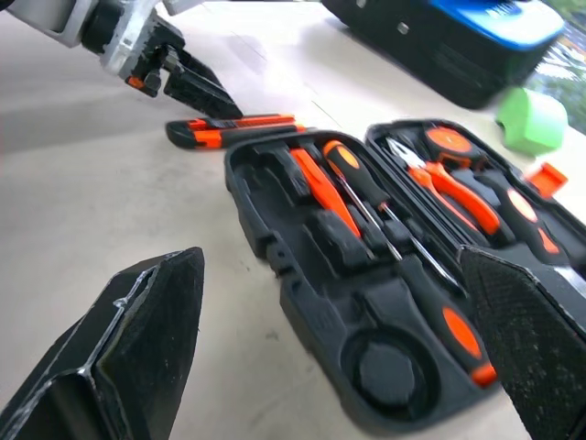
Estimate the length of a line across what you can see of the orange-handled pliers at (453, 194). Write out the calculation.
Actual span ≈ 13.2 cm
Edge pixels: (387, 138), (496, 231)
Apparent span = √((496 - 387)² + (231 - 138)²) = 143 px
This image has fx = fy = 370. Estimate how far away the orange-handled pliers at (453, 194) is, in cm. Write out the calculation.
Distance = focal length × actual span / apparent span = 370 × 13.2 / 143 = 34.2 cm
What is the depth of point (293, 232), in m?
0.28
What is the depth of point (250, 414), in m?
0.19
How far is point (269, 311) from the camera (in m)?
0.24
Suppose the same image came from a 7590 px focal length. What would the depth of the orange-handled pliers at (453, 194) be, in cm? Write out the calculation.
Distance = focal length × actual span / apparent span = 7590 × 13.2 / 143 = 700.6 cm
